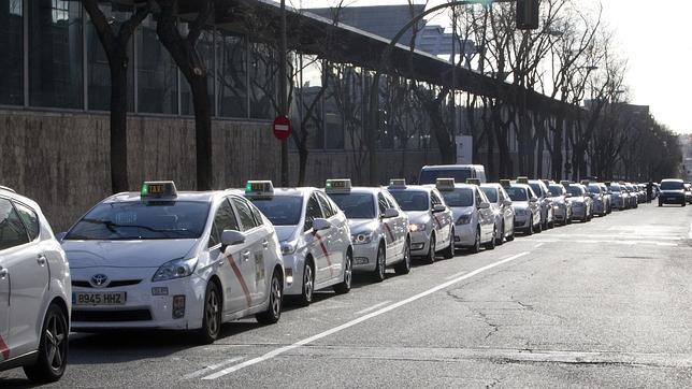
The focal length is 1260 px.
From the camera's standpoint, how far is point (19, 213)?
9.31 m

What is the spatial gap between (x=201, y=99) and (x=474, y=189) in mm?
7033

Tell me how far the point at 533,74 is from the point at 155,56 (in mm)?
36340

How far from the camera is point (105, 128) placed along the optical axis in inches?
1303

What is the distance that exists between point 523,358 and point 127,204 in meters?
4.61

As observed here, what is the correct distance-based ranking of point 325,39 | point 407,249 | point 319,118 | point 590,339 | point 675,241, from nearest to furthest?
point 590,339 → point 407,249 → point 675,241 → point 325,39 → point 319,118

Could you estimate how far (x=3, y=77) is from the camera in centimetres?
2881

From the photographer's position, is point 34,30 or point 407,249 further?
point 34,30

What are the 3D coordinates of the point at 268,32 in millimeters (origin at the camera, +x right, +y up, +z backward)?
(-2493, 5174, -40312)

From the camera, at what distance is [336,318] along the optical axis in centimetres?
1455

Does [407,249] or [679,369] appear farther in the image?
[407,249]

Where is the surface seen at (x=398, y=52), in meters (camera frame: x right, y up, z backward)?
(2.51, 6.86, -60.75)

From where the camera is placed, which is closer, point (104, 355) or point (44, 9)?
point (104, 355)

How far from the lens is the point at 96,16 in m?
24.2

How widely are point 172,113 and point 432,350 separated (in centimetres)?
2669

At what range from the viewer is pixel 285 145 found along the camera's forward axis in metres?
31.9

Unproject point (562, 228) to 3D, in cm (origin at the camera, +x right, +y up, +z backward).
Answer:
(784, -122, -4559)

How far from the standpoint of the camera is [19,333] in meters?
8.72

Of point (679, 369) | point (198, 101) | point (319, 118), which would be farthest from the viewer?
point (319, 118)

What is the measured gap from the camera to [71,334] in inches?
526

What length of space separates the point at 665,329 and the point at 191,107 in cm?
2665

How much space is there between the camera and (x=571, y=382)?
966 centimetres

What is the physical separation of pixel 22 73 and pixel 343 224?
45.7 feet
